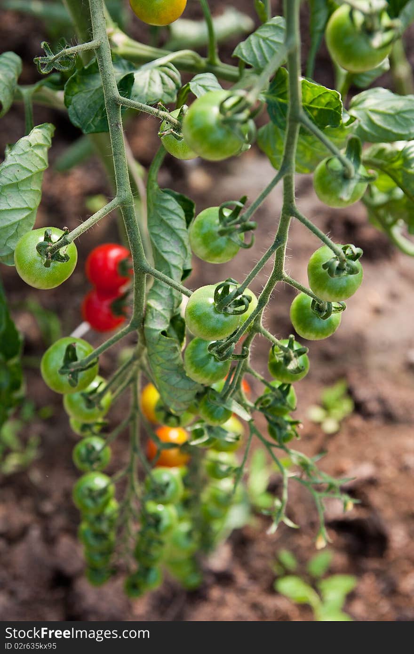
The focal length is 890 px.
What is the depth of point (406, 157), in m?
0.402
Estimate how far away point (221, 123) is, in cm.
27.6
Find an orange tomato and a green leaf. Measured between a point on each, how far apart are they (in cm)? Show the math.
Orange tomato: pixel (171, 453), depth ≈ 53.5 cm
Green leaf: pixel (168, 299), depth ≈ 37.2 cm
Gap in the image plane ≈ 8.8 cm
Depth gap = 53.5 − 37.2 = 16.3 cm
Total distance = √(gap in the image plane² + depth gap²) = √(8.8² + 16.3²) = 18.5 cm
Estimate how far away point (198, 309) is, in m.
0.320
